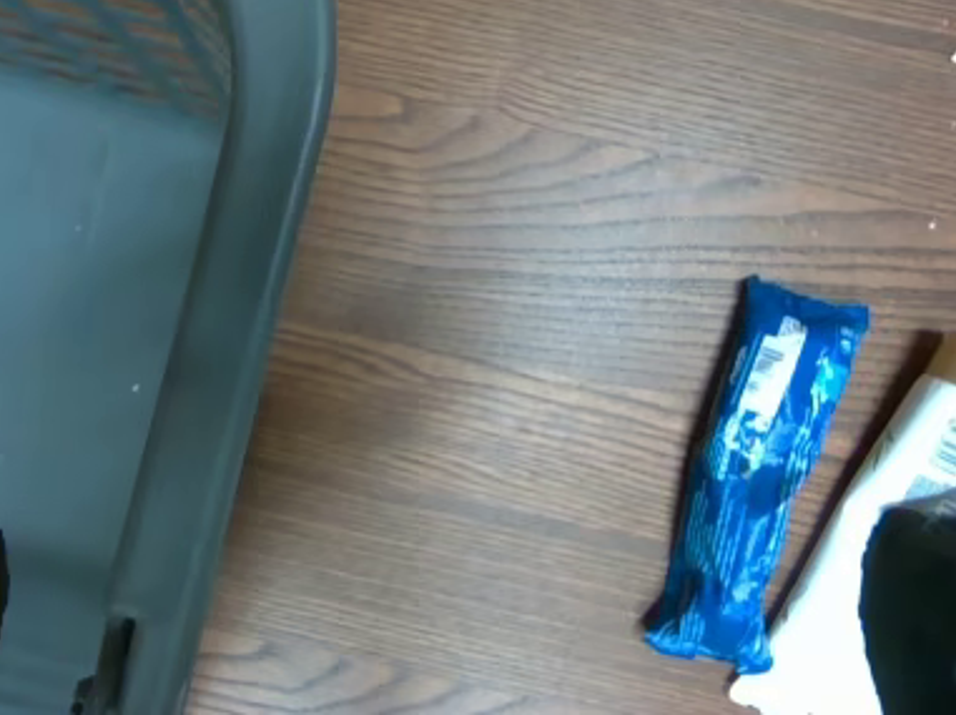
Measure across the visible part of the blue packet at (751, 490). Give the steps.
Physical span ≈ 17.9 cm
Opposite edges: (704, 656), (807, 299)
Span in the image = √((807 - 704)² + (656 - 299)²) = 372 px
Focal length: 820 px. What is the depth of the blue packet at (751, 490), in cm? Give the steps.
Distance from the camera = focal length × physical span / span in the image = 820 × 17.9 / 372 = 39.5 cm
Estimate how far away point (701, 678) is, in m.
0.413
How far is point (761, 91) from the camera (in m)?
0.415
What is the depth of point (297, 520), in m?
0.415
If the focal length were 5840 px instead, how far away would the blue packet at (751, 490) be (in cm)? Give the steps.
Distance from the camera = focal length × physical span / span in the image = 5840 × 17.9 / 372 = 281.0 cm
